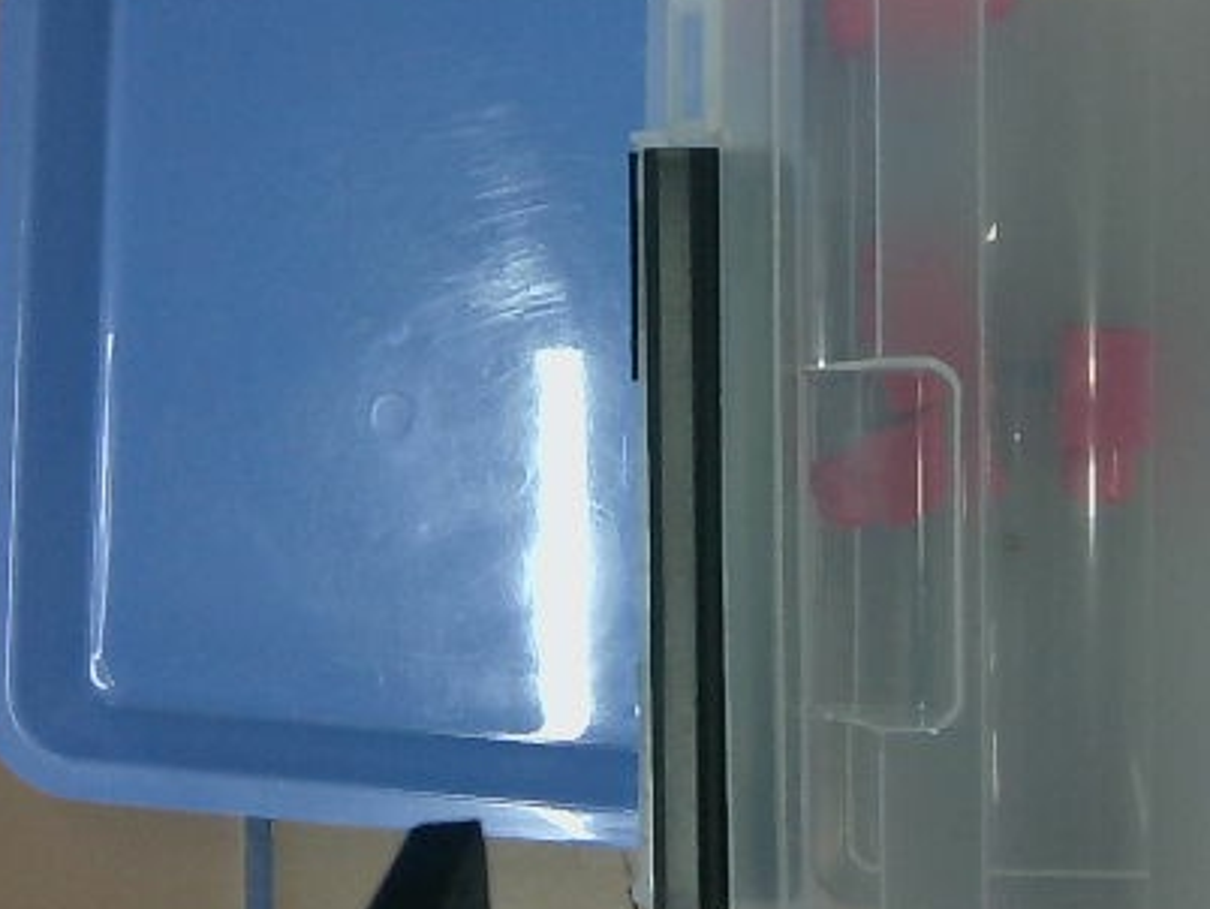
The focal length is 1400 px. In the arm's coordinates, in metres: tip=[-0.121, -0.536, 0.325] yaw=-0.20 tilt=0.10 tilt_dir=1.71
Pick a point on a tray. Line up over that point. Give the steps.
Tray: pixel (338, 308)
Spot straight below the gripper: (872, 492)
Offset right in the picture ≈ -0.186 m
Offset up in the picture ≈ 0.067 m
Picture right, in the arm's axes = (cos(yaw), sin(yaw)) = (cos(-0.20), sin(-0.20)) = (0.980, -0.199)
Picture up, in the arm's axes = (-sin(yaw), cos(yaw)) = (0.199, 0.980)
Move = offset right × picture right + offset up × picture up = -0.186 × (0.980, -0.199) + 0.067 × (0.199, 0.980) = (-0.169, 0.103) m
Target = tip + move = (-0.121, -0.536) + (-0.169, 0.103) = (-0.290, -0.433) m
Distance to move = √((-0.169)² + 0.103²) = 0.198 m
Lined up to begin with (within 0.02 m)? 0.198 ≥ 0.02, so no
